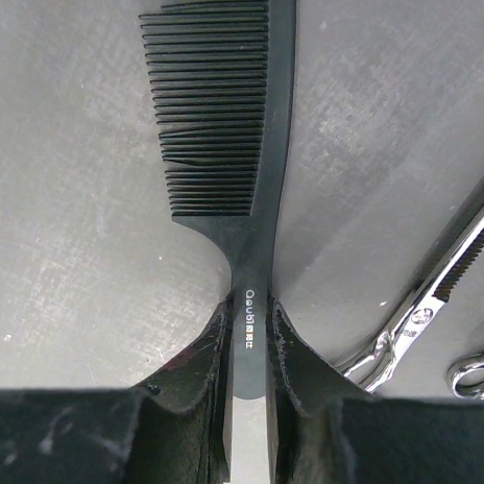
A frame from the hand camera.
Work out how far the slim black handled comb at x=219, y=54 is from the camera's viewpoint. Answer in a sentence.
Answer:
The camera is 10.0 centimeters from the slim black handled comb at x=219, y=54.
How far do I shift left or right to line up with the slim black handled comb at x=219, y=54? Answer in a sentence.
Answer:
My estimate is 0.7 centimeters to the left.
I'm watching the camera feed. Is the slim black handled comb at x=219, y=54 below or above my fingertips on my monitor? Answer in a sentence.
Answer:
The slim black handled comb at x=219, y=54 appears above the fingertips in the image.
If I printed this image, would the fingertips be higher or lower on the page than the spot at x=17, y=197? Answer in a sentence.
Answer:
The fingertips are lower in the image.
